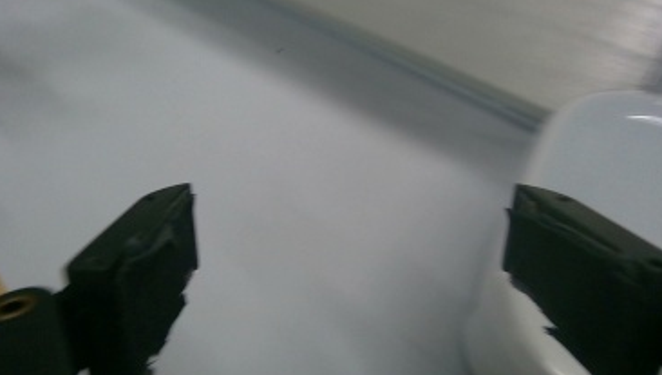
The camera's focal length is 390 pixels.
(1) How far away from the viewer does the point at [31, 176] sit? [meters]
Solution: 0.224 meters
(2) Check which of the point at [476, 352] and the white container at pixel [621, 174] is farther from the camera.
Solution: the white container at pixel [621, 174]
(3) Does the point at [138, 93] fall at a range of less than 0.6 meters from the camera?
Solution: yes
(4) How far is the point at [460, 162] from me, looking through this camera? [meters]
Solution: 0.211 meters
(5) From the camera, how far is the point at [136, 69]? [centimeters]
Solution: 27.1 centimeters
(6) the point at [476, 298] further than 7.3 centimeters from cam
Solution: yes
